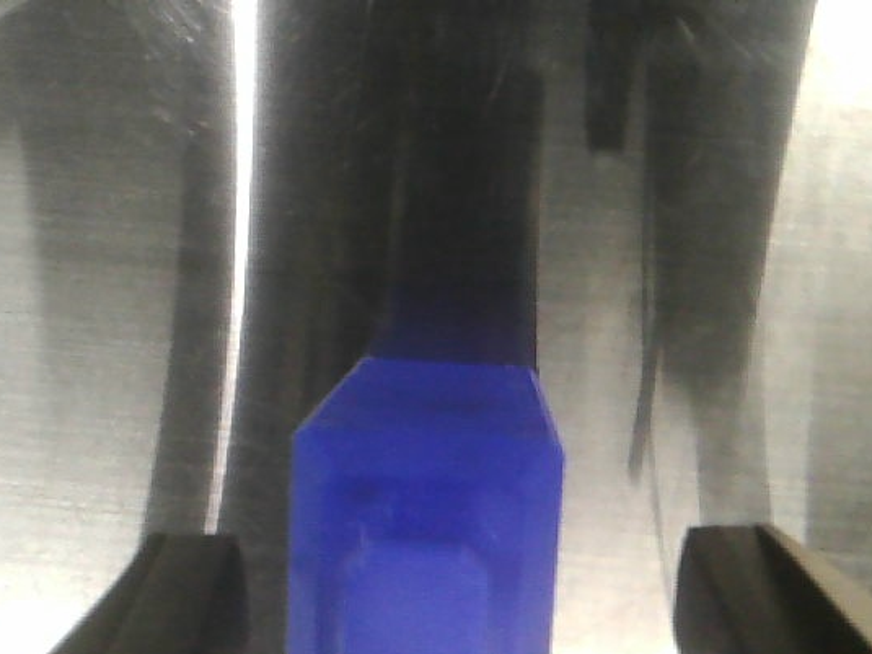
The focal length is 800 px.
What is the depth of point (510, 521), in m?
0.129
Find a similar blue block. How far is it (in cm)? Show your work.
Location: (426, 481)
Edges: (293, 518), (556, 533)
Span in the image = √((556 - 293)² + (533 - 518)²) = 263 px
Real span ≈ 4.3 cm
Depth = focal length × real span / span in the image = 800 × 4.3 / 263 = 13.1 cm
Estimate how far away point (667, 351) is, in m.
0.185
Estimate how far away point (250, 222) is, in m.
0.184
